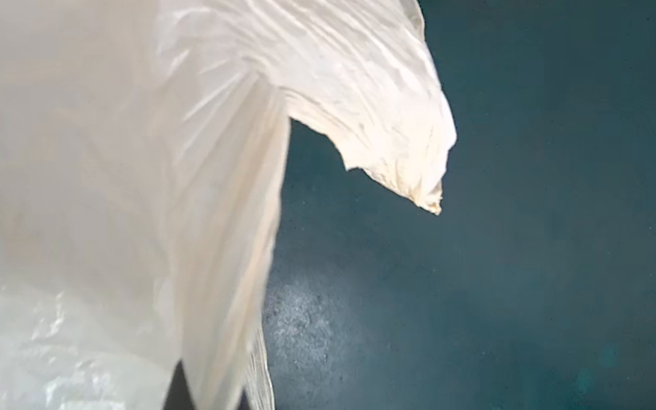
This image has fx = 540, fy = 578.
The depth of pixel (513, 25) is forty-two centimetres.
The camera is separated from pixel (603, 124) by forty-seven centimetres.
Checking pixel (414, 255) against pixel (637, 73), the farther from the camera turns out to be pixel (637, 73).
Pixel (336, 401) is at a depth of thirty-eight centimetres.
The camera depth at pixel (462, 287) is forty-two centimetres.
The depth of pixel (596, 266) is forty-nine centimetres.
